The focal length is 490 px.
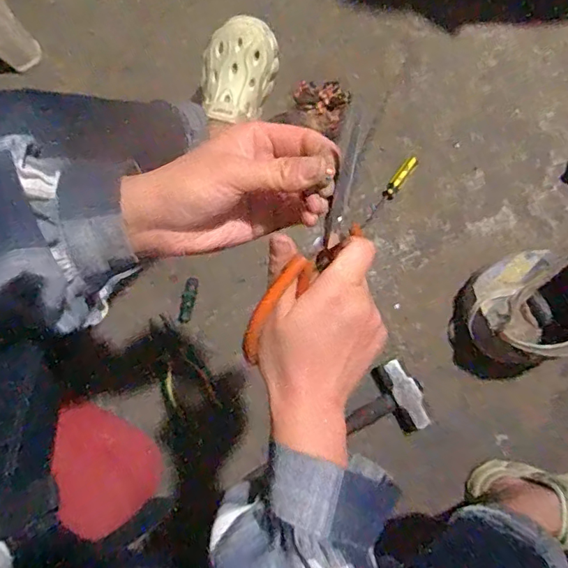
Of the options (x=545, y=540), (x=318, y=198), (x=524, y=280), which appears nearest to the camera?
(x=318, y=198)

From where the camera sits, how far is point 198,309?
818 millimetres

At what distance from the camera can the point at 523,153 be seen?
0.815m

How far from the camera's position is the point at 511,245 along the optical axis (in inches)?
31.17

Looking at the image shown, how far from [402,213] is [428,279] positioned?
117 mm

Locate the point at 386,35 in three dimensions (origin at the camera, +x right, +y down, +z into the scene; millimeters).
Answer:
(187, -451, 865)

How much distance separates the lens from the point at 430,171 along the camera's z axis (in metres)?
0.823

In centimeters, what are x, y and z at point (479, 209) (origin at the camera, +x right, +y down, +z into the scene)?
(32.6, -12.4, 81.0)

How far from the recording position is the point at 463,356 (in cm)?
76.2

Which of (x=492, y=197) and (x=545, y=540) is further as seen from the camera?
(x=492, y=197)

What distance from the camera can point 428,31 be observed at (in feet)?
2.815

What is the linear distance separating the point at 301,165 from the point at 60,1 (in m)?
0.880

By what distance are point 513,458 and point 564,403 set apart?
0.114 m

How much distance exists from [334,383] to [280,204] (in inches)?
4.98

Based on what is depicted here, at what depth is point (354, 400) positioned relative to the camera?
2.520ft

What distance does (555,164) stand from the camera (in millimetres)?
807

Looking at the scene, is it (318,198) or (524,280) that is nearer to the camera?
(318,198)

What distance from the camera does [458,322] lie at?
77.6cm

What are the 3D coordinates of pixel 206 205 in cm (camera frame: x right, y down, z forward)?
(-4.7, -4.8, 29.6)

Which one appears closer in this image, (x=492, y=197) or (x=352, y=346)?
(x=352, y=346)

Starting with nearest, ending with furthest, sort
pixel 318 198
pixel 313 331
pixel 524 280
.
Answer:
pixel 318 198
pixel 313 331
pixel 524 280

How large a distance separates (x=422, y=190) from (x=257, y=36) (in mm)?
363

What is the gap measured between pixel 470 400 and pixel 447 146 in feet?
1.365
